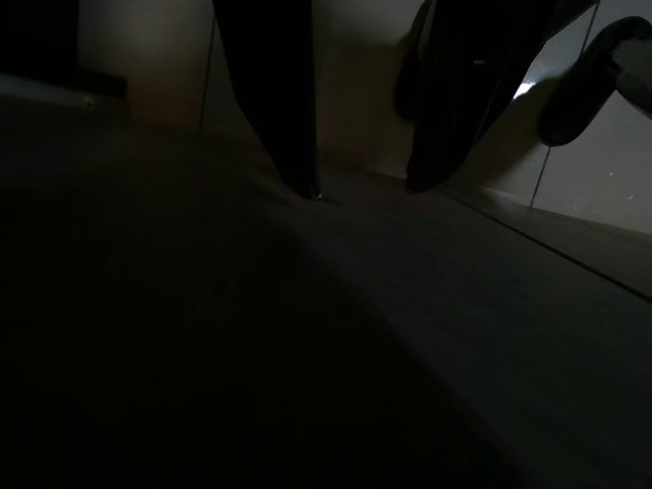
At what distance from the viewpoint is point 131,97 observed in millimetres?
687

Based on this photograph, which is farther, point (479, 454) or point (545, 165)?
point (545, 165)

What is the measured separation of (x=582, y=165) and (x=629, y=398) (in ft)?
2.059

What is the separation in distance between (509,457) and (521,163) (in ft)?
2.114

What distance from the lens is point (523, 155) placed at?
63.2 cm

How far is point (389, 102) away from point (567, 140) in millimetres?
279

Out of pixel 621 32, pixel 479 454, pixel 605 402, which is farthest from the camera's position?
pixel 621 32

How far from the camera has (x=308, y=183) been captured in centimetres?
9.8

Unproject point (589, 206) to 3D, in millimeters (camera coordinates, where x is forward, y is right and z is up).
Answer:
(631, 418, 72)

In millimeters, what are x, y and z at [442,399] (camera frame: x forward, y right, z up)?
(93, 27, -34)

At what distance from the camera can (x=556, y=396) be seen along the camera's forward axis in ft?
0.341

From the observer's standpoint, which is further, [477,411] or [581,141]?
[581,141]

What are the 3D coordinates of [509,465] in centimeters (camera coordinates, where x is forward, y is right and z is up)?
(7.9, 3.7, -4.3)

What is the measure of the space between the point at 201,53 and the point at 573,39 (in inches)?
22.47

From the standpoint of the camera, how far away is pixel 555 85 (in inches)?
23.66

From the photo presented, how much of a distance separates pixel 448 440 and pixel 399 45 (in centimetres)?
63.7

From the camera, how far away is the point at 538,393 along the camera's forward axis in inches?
4.08

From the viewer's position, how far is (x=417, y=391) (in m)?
0.094

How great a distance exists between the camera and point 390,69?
2.027 ft

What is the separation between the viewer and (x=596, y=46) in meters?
0.564

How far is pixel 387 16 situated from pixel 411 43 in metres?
0.052

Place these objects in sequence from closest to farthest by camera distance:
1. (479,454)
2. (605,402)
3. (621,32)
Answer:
(479,454) → (605,402) → (621,32)
